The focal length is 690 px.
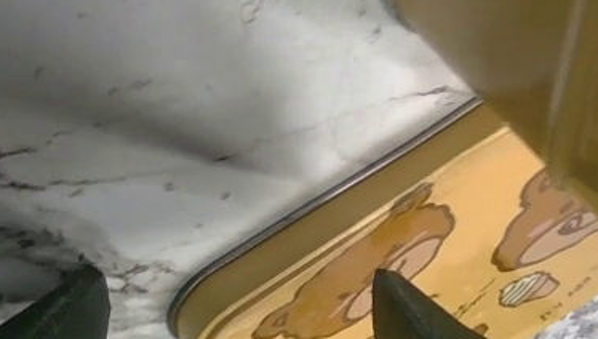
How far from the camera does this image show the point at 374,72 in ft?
0.474

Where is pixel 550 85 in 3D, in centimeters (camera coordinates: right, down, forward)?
(3.3, -1.1, 9.3)

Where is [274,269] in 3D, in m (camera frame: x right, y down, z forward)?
(-0.006, 0.024, 0.163)

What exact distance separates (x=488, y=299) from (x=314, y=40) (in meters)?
0.159

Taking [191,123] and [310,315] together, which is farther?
[310,315]

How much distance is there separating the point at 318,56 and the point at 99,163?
0.045m

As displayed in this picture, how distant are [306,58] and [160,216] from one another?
0.045 m

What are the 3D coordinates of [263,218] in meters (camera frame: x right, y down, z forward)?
(-0.009, 0.012, 0.162)

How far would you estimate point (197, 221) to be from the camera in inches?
5.94

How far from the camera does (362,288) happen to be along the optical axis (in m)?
0.194

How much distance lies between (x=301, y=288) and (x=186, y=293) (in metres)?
0.029

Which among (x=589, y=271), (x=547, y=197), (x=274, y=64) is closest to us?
(x=274, y=64)

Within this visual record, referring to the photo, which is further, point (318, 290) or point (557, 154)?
point (318, 290)

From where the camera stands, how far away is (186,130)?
129mm

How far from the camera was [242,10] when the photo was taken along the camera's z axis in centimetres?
11.5

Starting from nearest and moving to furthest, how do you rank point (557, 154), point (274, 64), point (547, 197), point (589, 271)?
point (557, 154) → point (274, 64) → point (547, 197) → point (589, 271)

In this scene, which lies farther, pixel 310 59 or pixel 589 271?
pixel 589 271

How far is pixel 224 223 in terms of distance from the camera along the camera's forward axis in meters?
0.156

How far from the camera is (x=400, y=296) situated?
122mm

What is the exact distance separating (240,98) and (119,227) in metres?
0.037

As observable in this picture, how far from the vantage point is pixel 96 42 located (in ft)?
0.347

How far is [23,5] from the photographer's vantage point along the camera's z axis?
0.314 ft
